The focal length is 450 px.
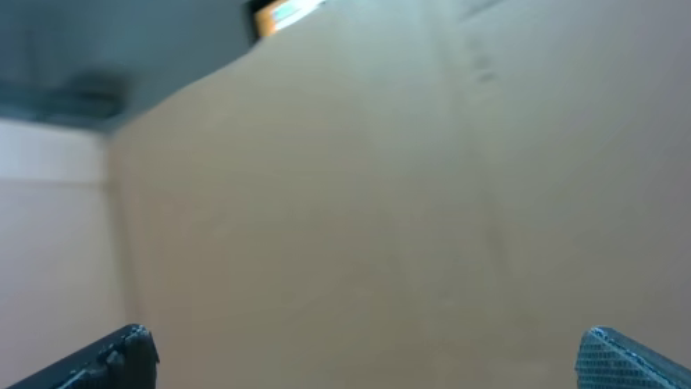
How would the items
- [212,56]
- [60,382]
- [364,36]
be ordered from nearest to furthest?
[60,382] < [364,36] < [212,56]

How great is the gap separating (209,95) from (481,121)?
1.875 ft

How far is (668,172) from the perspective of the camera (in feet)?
1.72

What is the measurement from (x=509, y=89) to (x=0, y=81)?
298.7 cm

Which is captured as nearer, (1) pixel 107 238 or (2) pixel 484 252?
(2) pixel 484 252

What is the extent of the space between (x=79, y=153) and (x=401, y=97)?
0.85 metres

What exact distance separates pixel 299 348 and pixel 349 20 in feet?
1.90

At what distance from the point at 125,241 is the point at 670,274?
3.529ft

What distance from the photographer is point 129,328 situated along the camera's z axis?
91 millimetres

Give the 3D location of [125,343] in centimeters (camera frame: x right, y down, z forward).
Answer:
(-4.1, 2.8, 8.7)

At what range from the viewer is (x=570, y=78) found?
1.898 feet

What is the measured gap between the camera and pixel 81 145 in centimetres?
113.2

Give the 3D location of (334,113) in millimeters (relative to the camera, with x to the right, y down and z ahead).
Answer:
(-18, -140, 774)

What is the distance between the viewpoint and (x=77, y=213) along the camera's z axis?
3.526ft

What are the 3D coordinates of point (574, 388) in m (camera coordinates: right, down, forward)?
(0.302, 0.255, 0.581)

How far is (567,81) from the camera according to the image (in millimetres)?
580

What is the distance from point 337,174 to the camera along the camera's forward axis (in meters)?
0.77

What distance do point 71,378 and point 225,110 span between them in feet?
2.90

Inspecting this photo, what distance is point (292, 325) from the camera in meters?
0.82

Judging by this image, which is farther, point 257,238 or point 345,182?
point 257,238

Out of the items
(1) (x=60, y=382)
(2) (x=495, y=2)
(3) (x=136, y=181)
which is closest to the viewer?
(1) (x=60, y=382)

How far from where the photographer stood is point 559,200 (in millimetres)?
587

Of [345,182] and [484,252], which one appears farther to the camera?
[345,182]
